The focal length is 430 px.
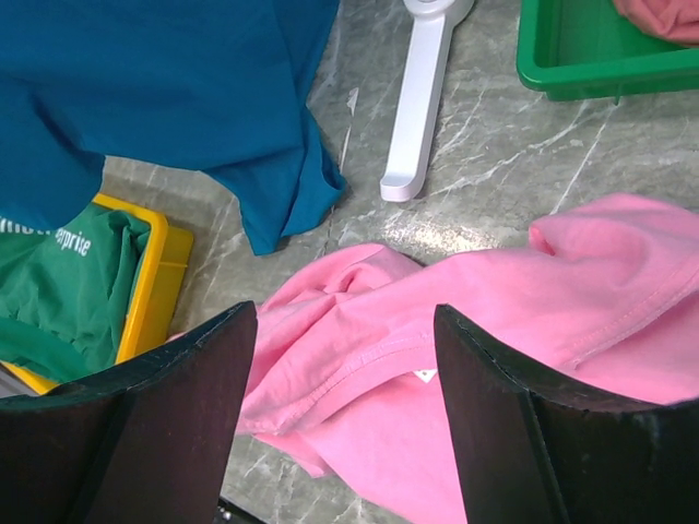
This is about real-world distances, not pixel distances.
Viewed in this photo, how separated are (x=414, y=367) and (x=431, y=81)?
0.761ft

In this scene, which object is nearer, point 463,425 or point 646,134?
point 463,425

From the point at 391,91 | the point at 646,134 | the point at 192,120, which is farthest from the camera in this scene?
the point at 391,91

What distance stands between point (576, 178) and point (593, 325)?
0.143 m

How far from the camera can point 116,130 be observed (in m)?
0.311

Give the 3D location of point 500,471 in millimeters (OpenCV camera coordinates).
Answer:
(26, 39, 78)

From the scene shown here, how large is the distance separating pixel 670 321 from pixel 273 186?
329 millimetres

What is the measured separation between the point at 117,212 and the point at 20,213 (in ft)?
0.434

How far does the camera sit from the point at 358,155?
404 mm

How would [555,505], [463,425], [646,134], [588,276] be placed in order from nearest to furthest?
[555,505] → [463,425] → [588,276] → [646,134]

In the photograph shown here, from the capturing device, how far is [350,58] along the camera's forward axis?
42.0cm

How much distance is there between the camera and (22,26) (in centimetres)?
25.2

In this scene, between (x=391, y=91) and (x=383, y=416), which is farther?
(x=391, y=91)

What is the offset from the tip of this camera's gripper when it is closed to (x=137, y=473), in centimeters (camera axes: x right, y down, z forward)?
(-3.2, 1.8, -7.8)

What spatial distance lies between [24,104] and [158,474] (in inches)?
11.25

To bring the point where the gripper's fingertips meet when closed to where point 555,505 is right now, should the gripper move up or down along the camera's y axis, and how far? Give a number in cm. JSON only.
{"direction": "down", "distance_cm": 1.8}

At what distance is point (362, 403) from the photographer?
0.315 m

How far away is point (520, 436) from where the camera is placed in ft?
0.224

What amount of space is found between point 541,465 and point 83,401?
67 mm

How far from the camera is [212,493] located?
4.22 inches

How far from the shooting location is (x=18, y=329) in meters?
0.541

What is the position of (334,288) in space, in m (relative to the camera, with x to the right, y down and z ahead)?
(-0.020, 0.024, 0.362)

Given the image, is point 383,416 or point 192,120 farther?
point 192,120

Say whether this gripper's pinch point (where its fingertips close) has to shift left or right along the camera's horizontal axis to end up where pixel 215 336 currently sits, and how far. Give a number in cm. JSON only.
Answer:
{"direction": "left", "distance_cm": 3.1}

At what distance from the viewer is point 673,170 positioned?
29.1 cm

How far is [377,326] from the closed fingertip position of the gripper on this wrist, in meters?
0.162

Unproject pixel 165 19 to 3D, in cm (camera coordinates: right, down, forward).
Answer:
(-14.2, -17.8, 31.4)
